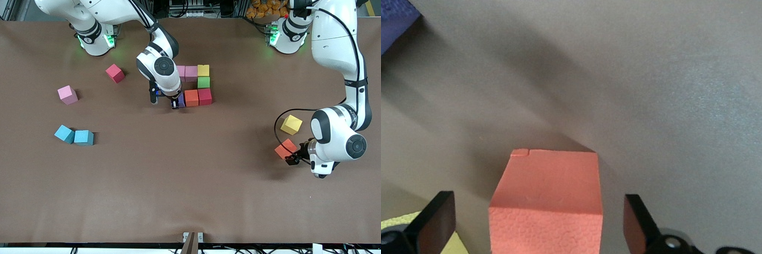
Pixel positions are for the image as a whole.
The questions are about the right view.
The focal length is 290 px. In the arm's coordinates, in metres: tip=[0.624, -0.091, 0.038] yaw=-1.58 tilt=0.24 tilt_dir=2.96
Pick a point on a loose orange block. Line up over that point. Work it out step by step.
Loose orange block: at (545, 212)
Going straight down, the gripper lands at: (539, 208)
Offset right in the picture ≈ 0.005 m
Offset up in the picture ≈ 0.010 m
Picture right, in the arm's axes = (cos(yaw), sin(yaw)) = (cos(-1.58), sin(-1.58)) = (-0.009, -1.000)
Picture up, in the arm's axes = (-sin(yaw), cos(yaw)) = (1.000, -0.009)
Move = offset right * picture right + offset up * picture up = 0.005 * (-0.009, -1.000) + 0.010 * (1.000, -0.009) = (0.010, -0.005) m
Target = tip + move = (0.624, -0.091) + (0.010, -0.005) = (0.634, -0.096) m
Length of the move = sqrt(0.010^2 + (-0.005)^2) = 0.011 m
Lined up to begin with (within 0.02 m)? 0.011 < 0.02, so yes
